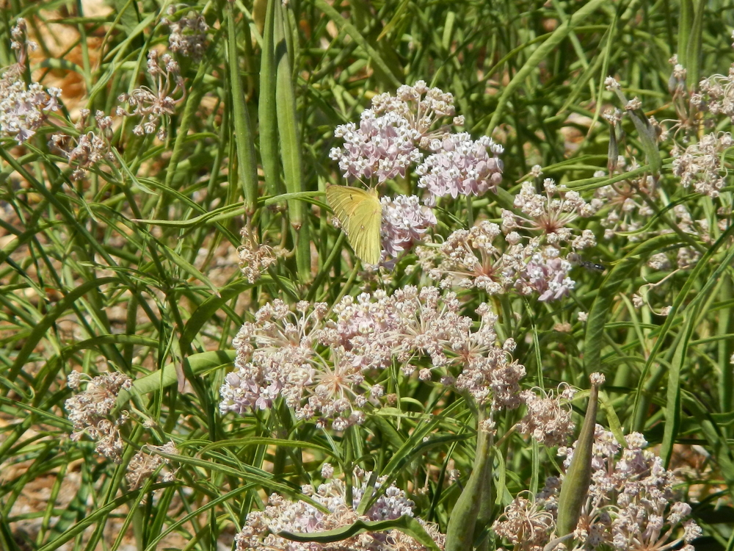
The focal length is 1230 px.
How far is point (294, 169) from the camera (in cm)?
50.2
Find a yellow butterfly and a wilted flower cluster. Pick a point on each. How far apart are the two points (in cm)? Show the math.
Yellow butterfly: at (358, 219), depth ~ 48.0 cm
Wilted flower cluster: at (362, 353), depth ~ 43.9 cm
Gap in the image plane ~ 5.0 cm
Depth gap = 48.0 - 43.9 = 4.1 cm
Straight-line distance = sqrt(gap in the image plane**2 + depth gap**2) = sqrt(5.0**2 + 4.1**2) = 6.5 cm
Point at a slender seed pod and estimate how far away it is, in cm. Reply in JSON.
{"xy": [579, 467], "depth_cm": 41.1}
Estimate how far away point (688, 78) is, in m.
0.52
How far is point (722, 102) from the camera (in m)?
0.50
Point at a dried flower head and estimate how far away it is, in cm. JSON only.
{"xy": [157, 98], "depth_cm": 55.1}
